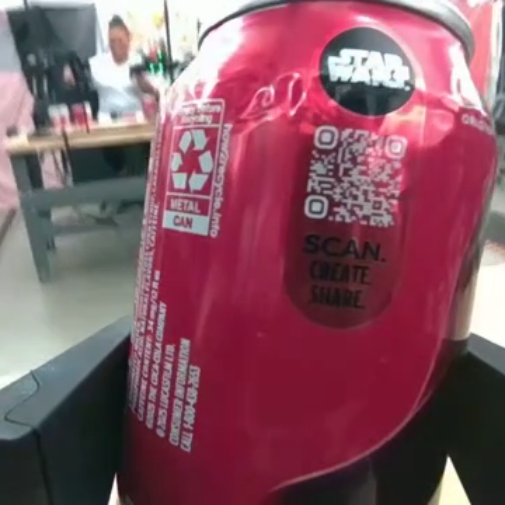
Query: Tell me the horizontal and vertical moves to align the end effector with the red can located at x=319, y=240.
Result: Right: 1 millimeter and up: 36 millimeters
